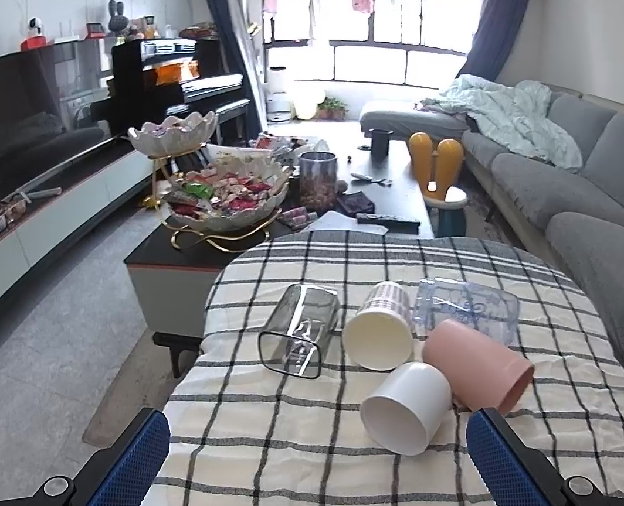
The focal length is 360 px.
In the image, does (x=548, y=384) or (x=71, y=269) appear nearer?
(x=548, y=384)

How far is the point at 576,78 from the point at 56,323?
3.595 metres

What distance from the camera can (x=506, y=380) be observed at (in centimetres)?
26.9

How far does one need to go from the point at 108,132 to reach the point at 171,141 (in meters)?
2.023

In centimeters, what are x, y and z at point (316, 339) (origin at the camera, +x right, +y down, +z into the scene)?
(0.4, 8.2, 33.7)

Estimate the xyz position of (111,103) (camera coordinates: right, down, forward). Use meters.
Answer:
(-1.389, -1.102, 2.102)

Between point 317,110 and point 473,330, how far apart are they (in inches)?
184.73

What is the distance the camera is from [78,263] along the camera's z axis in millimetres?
1553

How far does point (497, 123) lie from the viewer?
1.981 m

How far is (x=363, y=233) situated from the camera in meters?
0.628

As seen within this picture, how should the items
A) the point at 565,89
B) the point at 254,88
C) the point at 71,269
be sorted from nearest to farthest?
the point at 71,269, the point at 565,89, the point at 254,88

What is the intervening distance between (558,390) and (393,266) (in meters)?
0.300

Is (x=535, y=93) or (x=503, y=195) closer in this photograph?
(x=503, y=195)

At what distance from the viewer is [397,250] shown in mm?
578

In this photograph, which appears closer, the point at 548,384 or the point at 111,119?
the point at 548,384

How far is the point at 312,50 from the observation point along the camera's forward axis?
4213mm

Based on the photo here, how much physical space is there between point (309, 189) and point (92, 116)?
6.466 ft

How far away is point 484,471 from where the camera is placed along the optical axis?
82 millimetres

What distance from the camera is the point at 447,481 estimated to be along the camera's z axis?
0.249 metres

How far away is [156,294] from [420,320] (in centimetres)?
60.7

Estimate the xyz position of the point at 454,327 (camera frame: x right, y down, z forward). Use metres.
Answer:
(0.145, 0.072, 0.341)

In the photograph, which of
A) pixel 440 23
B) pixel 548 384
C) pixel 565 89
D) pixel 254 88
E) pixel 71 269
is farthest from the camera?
pixel 440 23

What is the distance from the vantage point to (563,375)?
342mm
